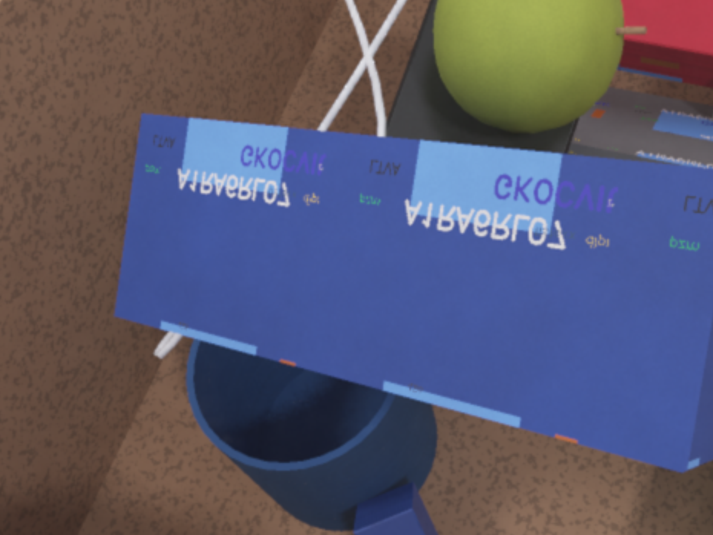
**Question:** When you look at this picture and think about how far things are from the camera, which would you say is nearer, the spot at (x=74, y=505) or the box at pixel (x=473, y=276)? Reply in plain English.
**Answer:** It looks like the box at pixel (x=473, y=276) is nearer.

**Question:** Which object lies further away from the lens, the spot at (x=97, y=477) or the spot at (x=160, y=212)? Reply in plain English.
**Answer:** Looks like the spot at (x=97, y=477).

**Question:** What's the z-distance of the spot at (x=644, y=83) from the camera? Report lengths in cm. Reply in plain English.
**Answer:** Close to 54.4 cm.

